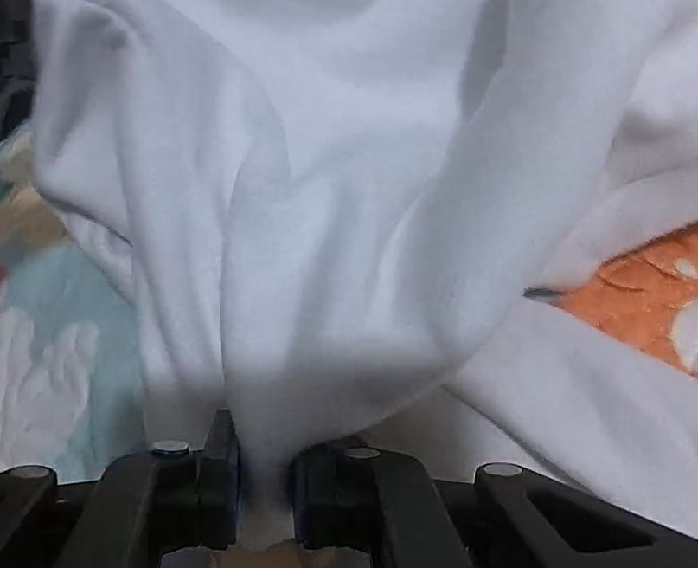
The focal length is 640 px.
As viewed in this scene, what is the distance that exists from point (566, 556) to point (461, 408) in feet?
0.30

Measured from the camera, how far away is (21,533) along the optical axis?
6.8cm

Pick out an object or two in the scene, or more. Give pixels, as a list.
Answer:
- white garment (359,44)

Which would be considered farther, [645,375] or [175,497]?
[645,375]

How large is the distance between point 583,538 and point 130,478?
0.06 m

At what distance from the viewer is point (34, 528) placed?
2.86 inches

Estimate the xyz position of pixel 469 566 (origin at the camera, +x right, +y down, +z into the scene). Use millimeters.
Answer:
(14, 31, 67)

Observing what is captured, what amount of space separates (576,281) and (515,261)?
7.2cm

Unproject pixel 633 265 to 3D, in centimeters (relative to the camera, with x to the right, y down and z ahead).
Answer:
(8.3, -0.5, 17.6)

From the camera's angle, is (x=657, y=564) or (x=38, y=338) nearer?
(x=657, y=564)

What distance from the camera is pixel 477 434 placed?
155mm

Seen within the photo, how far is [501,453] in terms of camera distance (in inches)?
6.04

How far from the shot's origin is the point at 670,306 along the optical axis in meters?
0.17

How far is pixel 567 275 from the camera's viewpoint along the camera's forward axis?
180mm

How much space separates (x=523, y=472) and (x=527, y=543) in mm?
22

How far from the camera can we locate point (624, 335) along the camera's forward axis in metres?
0.17

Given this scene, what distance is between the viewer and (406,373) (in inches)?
4.37
